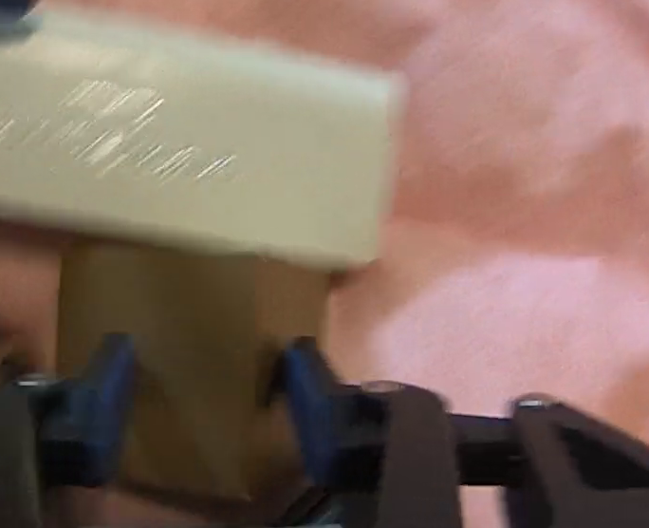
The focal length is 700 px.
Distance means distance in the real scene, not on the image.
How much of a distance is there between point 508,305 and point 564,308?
0.020 m

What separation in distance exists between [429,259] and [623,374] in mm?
73

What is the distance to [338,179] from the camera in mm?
178

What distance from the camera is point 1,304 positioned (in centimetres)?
17.0

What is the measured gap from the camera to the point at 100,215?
0.507 ft

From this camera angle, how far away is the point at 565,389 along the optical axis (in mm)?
205

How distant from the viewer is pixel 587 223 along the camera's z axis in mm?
224

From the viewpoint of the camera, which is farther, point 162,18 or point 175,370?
point 162,18

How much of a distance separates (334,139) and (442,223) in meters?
0.057

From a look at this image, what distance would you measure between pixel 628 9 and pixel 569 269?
0.102 metres

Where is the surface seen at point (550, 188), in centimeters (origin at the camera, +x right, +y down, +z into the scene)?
(7.3, -2.2, 22.2)

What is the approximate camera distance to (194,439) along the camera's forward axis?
13.1 cm

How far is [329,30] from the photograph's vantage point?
0.219 m

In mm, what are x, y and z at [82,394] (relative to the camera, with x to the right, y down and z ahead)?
(-35, 20, 100)

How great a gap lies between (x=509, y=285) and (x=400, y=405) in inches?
5.09

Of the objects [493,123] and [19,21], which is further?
[493,123]

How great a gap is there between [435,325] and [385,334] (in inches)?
0.60

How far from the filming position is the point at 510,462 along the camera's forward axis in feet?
0.294

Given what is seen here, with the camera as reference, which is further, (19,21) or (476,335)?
(476,335)

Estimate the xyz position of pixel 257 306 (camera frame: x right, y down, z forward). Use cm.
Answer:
(-1.2, 0.8, 13.3)

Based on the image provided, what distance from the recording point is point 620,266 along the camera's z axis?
226mm
